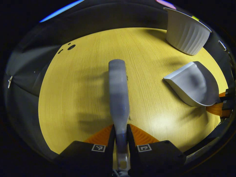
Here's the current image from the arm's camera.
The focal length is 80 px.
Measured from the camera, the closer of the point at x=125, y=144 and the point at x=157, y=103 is the point at x=125, y=144.
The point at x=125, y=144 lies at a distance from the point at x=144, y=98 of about 11.8 cm.
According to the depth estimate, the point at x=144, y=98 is 16.9 cm from the camera.
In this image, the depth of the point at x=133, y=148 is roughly 6.2 cm.
